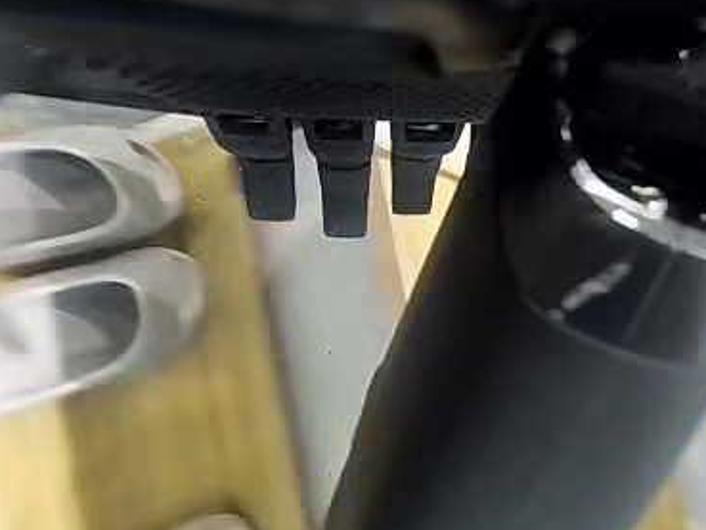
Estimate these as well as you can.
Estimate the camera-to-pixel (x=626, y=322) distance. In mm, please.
58
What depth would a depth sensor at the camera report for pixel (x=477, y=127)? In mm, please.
94
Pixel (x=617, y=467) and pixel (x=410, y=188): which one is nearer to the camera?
pixel (x=617, y=467)
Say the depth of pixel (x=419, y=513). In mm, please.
85
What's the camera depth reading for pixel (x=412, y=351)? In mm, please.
81
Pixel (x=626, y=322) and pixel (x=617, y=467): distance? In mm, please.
22
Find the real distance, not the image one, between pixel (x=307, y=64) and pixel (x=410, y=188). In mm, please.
106
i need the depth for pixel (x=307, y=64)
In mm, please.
67
